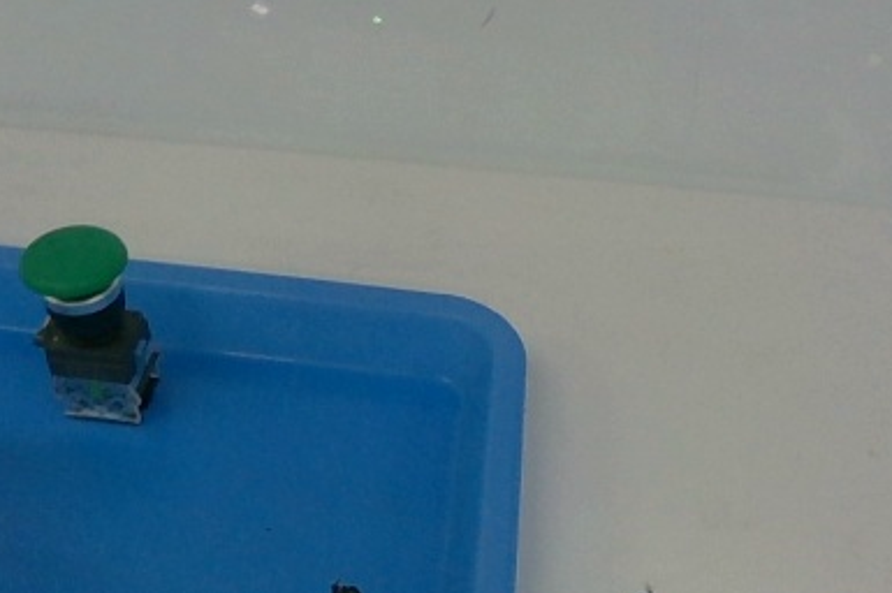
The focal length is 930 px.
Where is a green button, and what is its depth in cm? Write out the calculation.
Location: (77, 260)
Edges: (22, 262), (126, 262)
Size in pixels = 126 - 22 = 104 px
True size ≈ 3.7 cm
Distance from the camera = focal length * true size / size in pixels = 930 * 3.7 / 104 = 33.1 cm
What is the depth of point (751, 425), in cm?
40.2
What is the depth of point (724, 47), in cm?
50.3
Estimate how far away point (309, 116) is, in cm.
54.3
